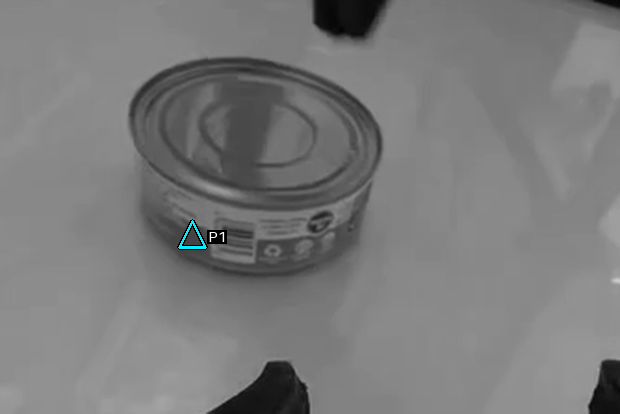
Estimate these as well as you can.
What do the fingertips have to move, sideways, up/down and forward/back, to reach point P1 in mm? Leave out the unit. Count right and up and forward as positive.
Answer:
(-75, 6, 91)
